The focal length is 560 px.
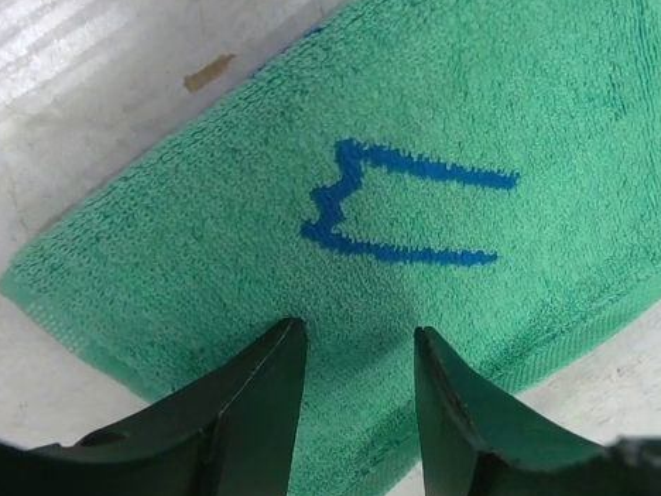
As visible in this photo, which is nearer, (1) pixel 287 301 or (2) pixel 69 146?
(2) pixel 69 146

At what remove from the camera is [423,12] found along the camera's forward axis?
0.408ft

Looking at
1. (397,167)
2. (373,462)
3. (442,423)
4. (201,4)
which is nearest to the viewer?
(442,423)

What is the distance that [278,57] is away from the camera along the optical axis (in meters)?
0.124

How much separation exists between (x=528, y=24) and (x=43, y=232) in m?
0.122

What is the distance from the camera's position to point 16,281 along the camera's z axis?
0.129 meters

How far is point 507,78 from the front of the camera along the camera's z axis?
13.5 cm

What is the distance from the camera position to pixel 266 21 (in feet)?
0.398

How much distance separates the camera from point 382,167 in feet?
0.450

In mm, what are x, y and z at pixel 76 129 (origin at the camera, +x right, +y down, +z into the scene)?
(-53, -25, 121)

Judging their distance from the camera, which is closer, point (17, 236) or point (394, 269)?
point (17, 236)

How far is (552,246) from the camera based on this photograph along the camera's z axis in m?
0.157

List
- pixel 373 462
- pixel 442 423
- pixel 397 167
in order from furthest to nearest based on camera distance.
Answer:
pixel 373 462
pixel 397 167
pixel 442 423

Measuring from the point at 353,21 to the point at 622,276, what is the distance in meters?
0.113

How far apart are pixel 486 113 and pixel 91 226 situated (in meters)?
0.097

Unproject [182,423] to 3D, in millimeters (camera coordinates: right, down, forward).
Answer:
(-21, 25, 81)

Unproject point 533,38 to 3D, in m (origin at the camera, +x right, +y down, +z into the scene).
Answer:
(0.049, -0.051, 0.132)

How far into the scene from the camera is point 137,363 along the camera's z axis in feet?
0.472

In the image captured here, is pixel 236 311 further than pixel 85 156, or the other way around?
pixel 236 311

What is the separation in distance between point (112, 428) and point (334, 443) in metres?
0.102

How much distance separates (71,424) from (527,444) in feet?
0.407

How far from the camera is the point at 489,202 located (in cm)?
14.7

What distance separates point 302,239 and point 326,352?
35 mm
